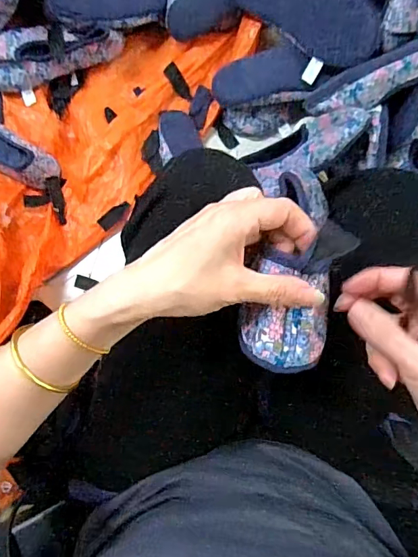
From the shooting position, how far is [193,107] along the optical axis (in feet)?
2.947

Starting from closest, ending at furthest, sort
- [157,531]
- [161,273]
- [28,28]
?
[161,273] → [157,531] → [28,28]

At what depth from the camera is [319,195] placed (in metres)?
0.452

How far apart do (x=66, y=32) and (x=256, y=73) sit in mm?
341

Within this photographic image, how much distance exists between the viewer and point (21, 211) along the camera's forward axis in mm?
830

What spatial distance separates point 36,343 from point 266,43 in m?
0.731

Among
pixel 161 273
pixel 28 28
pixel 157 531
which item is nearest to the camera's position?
pixel 161 273

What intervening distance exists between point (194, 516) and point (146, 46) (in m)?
0.838

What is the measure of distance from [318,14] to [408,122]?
226 millimetres

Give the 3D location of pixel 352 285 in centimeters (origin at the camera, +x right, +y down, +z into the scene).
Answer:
(10.4, 0.9, 32.9)

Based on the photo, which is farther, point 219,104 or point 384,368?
point 219,104

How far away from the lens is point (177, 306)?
0.899 ft

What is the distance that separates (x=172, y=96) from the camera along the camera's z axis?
0.868m

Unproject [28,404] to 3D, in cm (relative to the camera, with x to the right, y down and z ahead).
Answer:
(-13.9, 9.8, 31.7)

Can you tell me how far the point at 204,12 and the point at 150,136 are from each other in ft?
0.731

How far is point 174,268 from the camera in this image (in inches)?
10.92

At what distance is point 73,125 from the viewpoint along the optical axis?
34.46 inches

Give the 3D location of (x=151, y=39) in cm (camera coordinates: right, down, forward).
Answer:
(-11.0, -42.9, 89.0)

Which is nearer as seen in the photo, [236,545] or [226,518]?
[236,545]

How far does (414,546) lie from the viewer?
44.8 cm

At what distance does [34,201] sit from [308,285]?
0.718m

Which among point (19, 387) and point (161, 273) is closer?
point (161, 273)

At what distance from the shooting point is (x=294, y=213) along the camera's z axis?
29.6 centimetres
